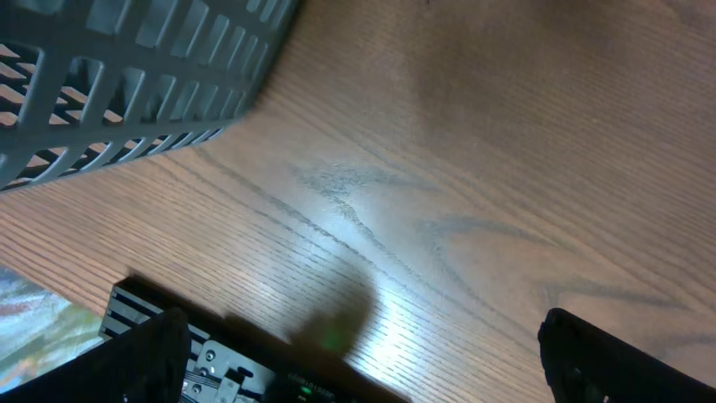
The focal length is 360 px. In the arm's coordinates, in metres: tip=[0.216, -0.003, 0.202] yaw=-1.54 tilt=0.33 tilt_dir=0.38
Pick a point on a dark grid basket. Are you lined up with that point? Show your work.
Dark grid basket: pixel (71, 132)
Spot straight below the gripper: (388, 203)
Offset right in the image ≈ -0.118 m
Offset up in the image ≈ 0.053 m
Image right, in the arm's axes = (cos(yaw), sin(yaw)) = (cos(-1.54), sin(-1.54)) = (0.031, -1.000)
Image up, in the arm's axes = (-sin(yaw), cos(yaw)) = (1.000, 0.031)
Move = offset right × image right + offset up × image up = -0.118 × (0.031, -1.000) + 0.053 × (1.000, 0.031) = (0.049, 0.120) m
Goal = tip + move = (0.216, -0.003) + (0.049, 0.120) = (0.265, 0.117) m
Distance to move = √(0.049² + 0.120²) = 0.130 m
Lined up (within 0.02 m)? 0.130 ≥ 0.02, so no
